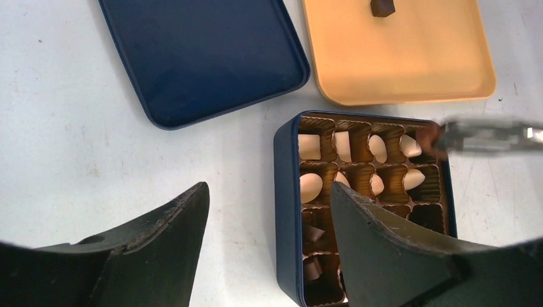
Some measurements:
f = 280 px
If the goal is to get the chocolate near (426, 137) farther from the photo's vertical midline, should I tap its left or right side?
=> left
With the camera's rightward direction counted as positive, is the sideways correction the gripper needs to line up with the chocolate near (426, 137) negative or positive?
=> positive
